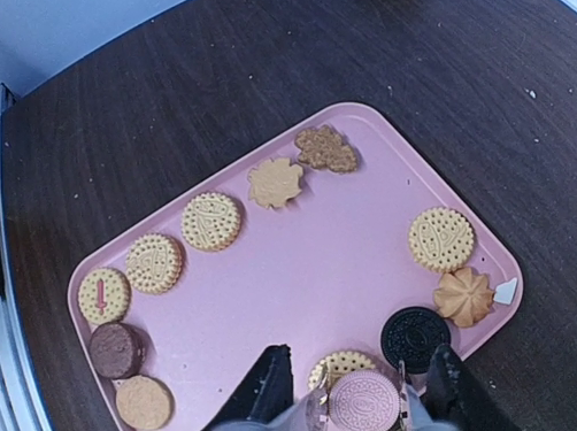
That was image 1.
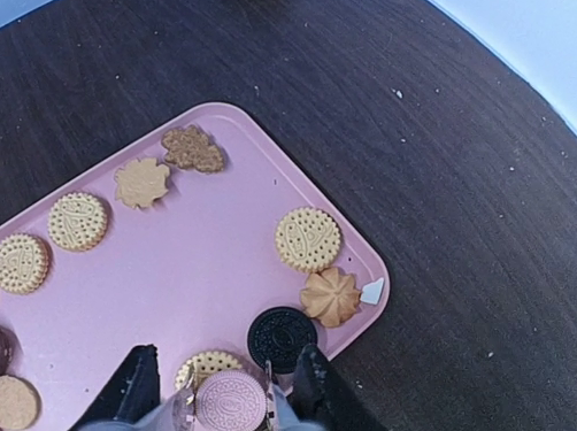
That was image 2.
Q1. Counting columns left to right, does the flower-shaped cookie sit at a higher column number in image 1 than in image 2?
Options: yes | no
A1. yes

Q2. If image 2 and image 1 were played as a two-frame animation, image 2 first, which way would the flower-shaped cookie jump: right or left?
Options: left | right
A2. right

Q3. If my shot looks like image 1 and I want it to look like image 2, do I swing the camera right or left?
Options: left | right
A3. right

